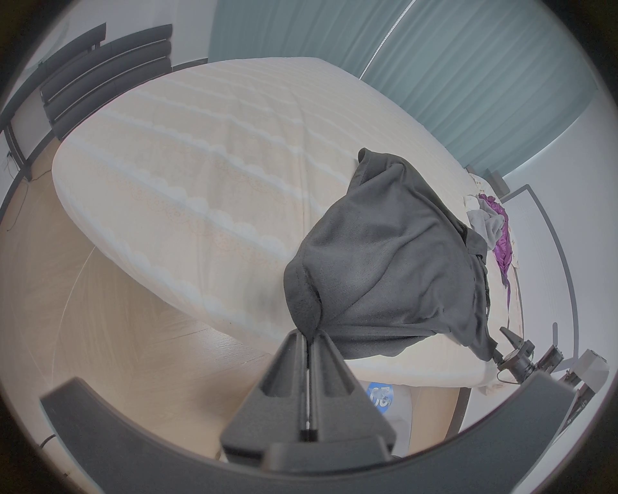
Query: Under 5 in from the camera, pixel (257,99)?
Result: Nope.
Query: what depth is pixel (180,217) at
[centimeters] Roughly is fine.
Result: About 14 cm.
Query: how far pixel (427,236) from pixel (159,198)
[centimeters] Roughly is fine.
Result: About 40 cm.
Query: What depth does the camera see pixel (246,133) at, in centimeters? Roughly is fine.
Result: About 20 cm.
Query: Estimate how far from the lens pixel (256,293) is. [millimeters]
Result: About 143 mm.
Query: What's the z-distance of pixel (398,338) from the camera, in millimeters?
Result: About 161 mm.
